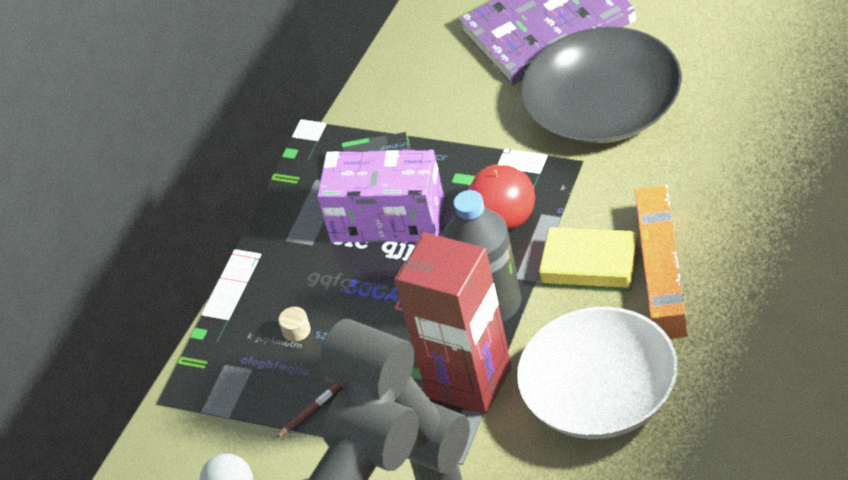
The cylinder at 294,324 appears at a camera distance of 2.47 m.
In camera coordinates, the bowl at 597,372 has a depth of 2.39 m.
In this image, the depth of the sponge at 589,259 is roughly 2.46 m.
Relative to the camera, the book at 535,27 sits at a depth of 2.73 m.
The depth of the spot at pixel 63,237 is 2.81 m.
